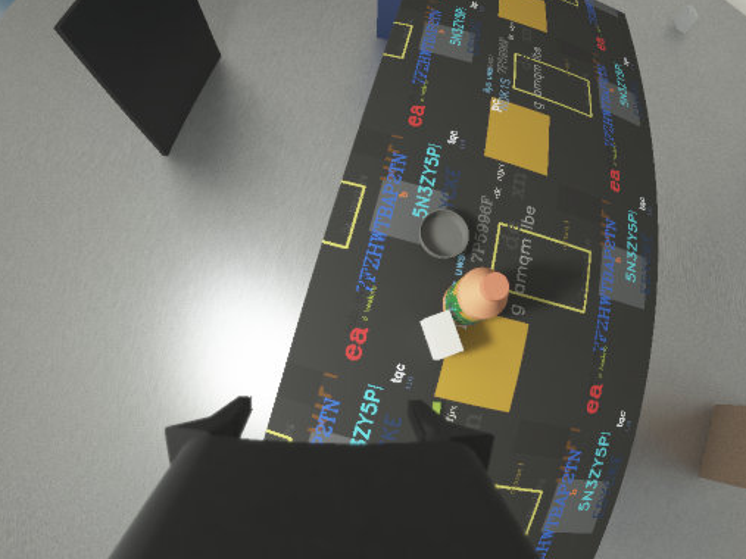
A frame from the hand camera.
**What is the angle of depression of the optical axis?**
78°

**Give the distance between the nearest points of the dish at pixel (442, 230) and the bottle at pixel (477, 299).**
1.4 in

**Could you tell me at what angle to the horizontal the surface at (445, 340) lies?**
0°

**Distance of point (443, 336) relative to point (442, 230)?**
6.3 in

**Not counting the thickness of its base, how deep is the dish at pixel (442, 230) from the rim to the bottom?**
0.7 in

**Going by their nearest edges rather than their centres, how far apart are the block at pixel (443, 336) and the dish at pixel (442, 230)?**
2.9 in

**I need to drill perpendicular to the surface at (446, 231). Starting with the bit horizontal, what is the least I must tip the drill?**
90°

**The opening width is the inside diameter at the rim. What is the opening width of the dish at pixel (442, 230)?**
2.7 in

